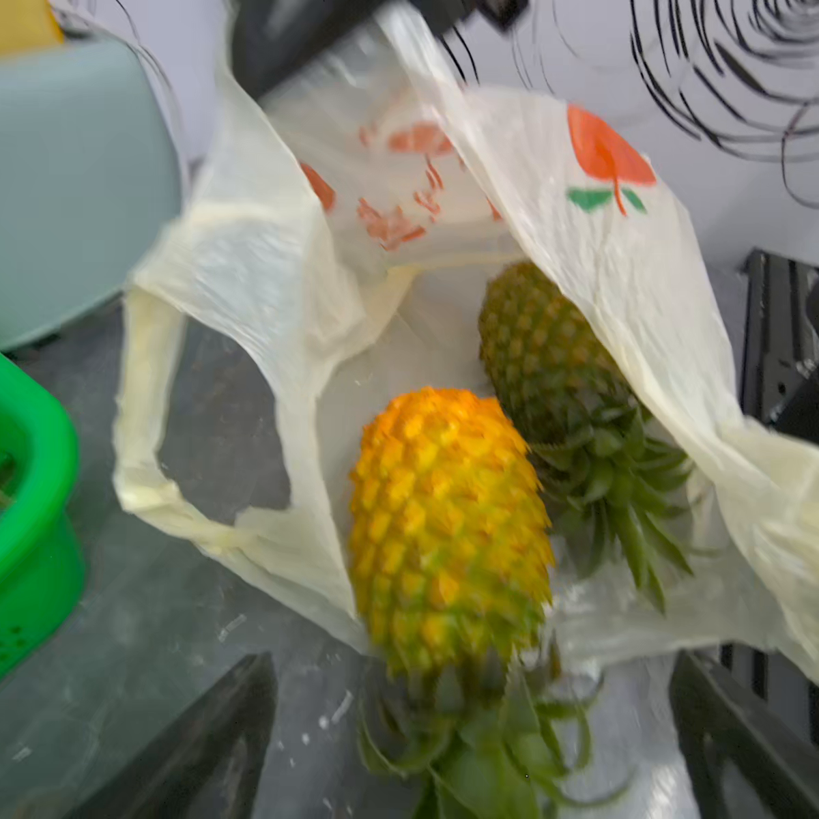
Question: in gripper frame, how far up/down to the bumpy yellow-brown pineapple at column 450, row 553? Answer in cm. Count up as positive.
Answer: -4.4

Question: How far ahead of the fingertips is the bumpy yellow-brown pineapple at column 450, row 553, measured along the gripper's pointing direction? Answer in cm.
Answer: 8.1

